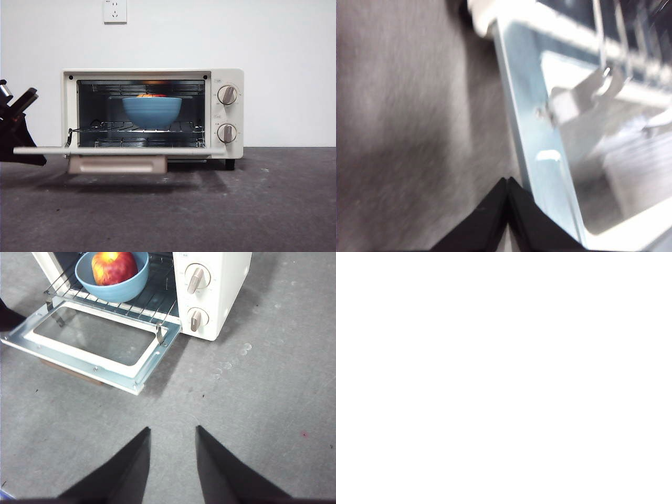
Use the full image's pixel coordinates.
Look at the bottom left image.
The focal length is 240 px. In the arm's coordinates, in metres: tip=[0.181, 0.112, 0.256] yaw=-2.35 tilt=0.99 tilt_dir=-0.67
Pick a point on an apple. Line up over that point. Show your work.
Apple: at (114, 267)
Where the gripper would land: (199, 502)
Gap right in the image ≈ -0.103 m
Gap up in the image ≈ 0.301 m
Image right, in the arm's axes = (cos(yaw), sin(yaw)) = (cos(-2.35), sin(-2.35)) = (-0.703, -0.711)
Image up, in the arm's axes = (-sin(yaw), cos(yaw)) = (0.711, -0.703)
Move = gap right × image right + gap up × image up = -0.103 × (-0.703, -0.711) + 0.301 × (0.711, -0.703) = (0.286, -0.138) m
Goal = tip + move = (0.181, 0.112) + (0.286, -0.138) = (0.467, -0.026) m
Length of the move = √(0.286² + (-0.138)²) = 0.318 m
Lined up already (within 0.02 m)? 0.318 ≥ 0.02, so no
